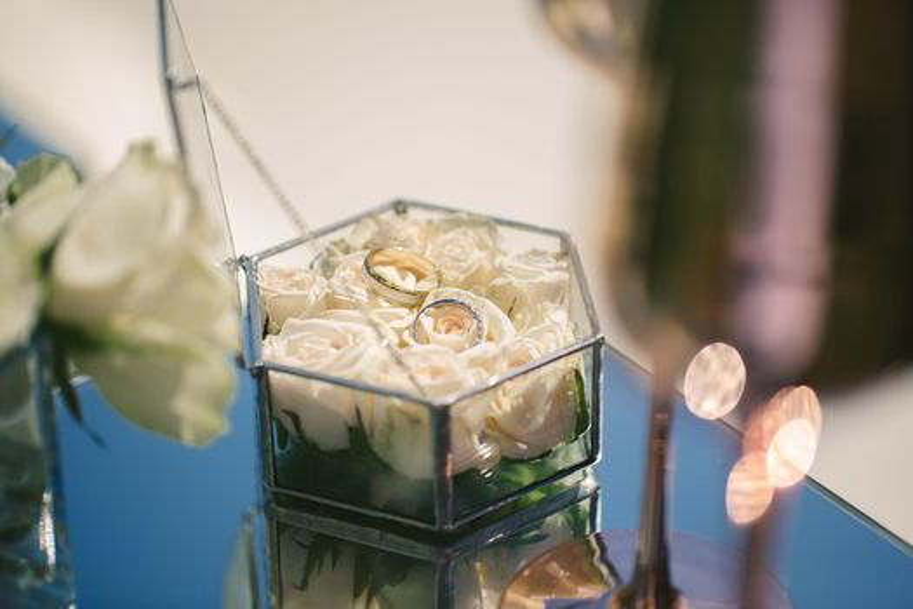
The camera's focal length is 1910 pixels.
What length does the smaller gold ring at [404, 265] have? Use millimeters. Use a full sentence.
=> Judging from the image, the smaller gold ring at [404, 265] is about 22 mm long.
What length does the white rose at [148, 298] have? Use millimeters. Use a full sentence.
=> Judging from the image, the white rose at [148, 298] is about 59 mm long.
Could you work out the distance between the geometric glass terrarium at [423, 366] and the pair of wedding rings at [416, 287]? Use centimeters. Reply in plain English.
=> Straight-line distance, the geometric glass terrarium at [423, 366] to the pair of wedding rings at [416, 287]: 5.7 cm.
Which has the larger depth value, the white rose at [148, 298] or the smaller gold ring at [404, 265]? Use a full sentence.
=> Ranking the white rose at [148, 298] and the smaller gold ring at [404, 265] by depth, the farther comes out as the smaller gold ring.
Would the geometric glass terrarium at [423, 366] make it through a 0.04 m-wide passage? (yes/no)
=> no
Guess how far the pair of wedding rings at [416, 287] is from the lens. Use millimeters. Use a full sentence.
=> The depth of the pair of wedding rings at [416, 287] is 532 mm.
